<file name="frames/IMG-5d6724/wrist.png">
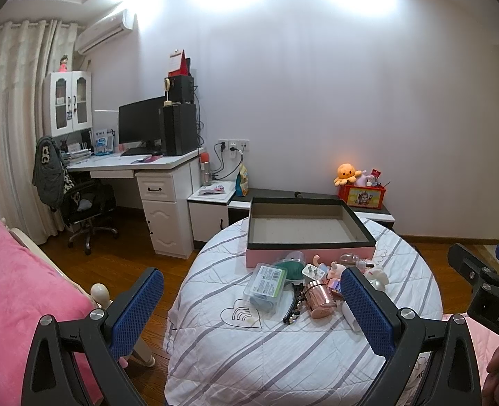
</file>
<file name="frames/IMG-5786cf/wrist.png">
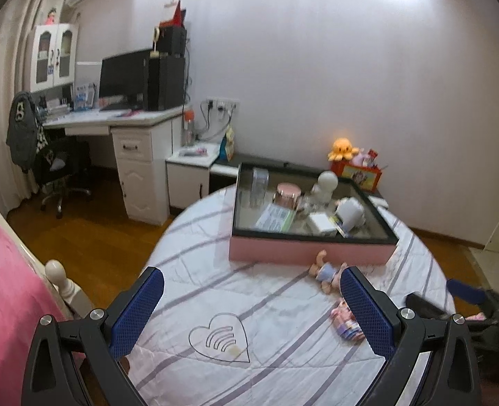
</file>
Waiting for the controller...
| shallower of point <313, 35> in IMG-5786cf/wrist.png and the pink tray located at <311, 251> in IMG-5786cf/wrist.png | the pink tray located at <311, 251> in IMG-5786cf/wrist.png |
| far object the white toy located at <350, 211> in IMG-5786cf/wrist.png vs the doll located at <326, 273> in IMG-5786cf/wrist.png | the white toy |
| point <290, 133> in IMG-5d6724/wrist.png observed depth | 1.5 m |
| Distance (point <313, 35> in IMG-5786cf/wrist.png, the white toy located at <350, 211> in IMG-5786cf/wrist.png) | 1.3 m |
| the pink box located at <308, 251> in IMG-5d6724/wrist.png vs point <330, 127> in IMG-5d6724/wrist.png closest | the pink box located at <308, 251> in IMG-5d6724/wrist.png |
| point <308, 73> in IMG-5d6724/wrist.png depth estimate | 1.3 m |
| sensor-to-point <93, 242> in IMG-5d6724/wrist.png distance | 1.6 m |
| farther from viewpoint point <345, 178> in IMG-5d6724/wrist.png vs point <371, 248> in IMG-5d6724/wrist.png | point <345, 178> in IMG-5d6724/wrist.png |
